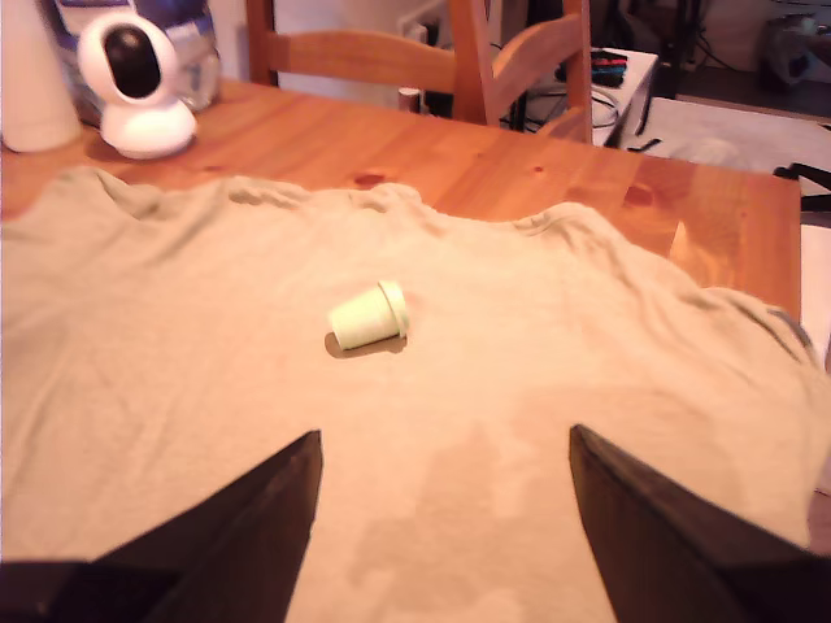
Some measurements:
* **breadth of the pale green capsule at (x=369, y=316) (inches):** 1.2
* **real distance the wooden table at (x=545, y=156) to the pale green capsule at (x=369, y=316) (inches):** 11.7
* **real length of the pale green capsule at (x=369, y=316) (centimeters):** 4.3
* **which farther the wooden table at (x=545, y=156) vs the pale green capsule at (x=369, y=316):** wooden table
